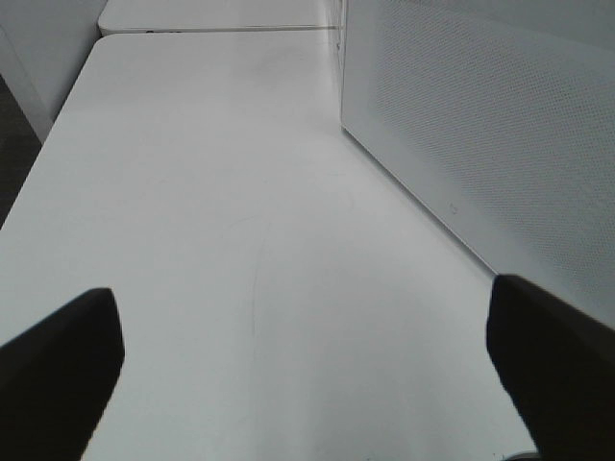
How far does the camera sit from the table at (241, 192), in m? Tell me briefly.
The table at (241, 192) sits 0.49 m from the camera.

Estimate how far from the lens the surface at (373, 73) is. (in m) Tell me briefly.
The surface at (373, 73) is at a depth of 0.44 m.

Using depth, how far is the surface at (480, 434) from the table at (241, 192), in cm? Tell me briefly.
The surface at (480, 434) and the table at (241, 192) are 30 cm apart.

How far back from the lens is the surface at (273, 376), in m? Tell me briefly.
The surface at (273, 376) has a depth from the camera of 0.36 m.

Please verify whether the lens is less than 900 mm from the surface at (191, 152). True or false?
True

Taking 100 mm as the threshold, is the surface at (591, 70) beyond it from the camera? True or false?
True

